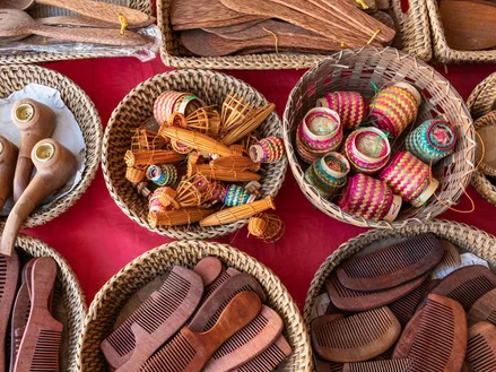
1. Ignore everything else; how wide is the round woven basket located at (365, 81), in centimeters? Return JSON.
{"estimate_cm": 21.4}
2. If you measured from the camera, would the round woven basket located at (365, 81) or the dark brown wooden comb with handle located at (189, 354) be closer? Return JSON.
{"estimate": "dark brown wooden comb with handle"}
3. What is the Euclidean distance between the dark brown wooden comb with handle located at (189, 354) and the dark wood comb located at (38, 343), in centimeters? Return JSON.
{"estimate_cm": 17.2}
